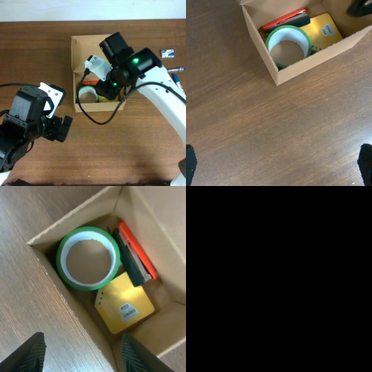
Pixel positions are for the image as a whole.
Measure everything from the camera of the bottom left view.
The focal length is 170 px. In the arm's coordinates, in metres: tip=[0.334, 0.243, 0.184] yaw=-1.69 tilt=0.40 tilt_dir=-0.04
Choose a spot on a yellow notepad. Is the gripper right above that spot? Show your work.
Yellow notepad: pixel (124, 309)
Where the gripper would land: (88, 296)
Error right in the image ≈ 0.059 m
Error up in the image ≈ -0.018 m
Image right, in the arm's axes = (cos(yaw), sin(yaw)) = (cos(-1.69), sin(-1.69)) = (-0.119, -0.993)
Image up, in the arm's axes = (-sin(yaw), cos(yaw)) = (0.993, -0.119)
Move = error right × image right + error up × image up = 0.059 × (-0.119, -0.993) + (-0.018) × (0.993, -0.119) = (-0.025, -0.056) m
New position = tip + move = (0.334, 0.243) + (-0.025, -0.056) = (0.309, 0.187) m
Length of the move = √((-0.025)² + (-0.056)²) = 0.061 m
Lined up (within 0.02 m)? 0.061 ≥ 0.02, so no
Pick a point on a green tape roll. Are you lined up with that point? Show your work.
Green tape roll: pixel (88, 258)
Where the gripper would land: (88, 296)
Error right in the image ≈ -0.002 m
Error up in the image ≈ 0.063 m
Image right, in the arm's axes = (cos(yaw), sin(yaw)) = (cos(-1.69), sin(-1.69)) = (-0.119, -0.993)
Image up, in the arm's axes = (-sin(yaw), cos(yaw)) = (0.993, -0.119)
Move = error right × image right + error up × image up = -0.002 × (-0.119, -0.993) + 0.063 × (0.993, -0.119) = (0.063, -0.006) m
New position = tip + move = (0.334, 0.243) + (0.063, -0.006) = (0.397, 0.237) m
Length of the move = √(0.063² + (-0.006)²) = 0.063 m
Lined up (within 0.02 m)? 0.063 ≥ 0.02, so no
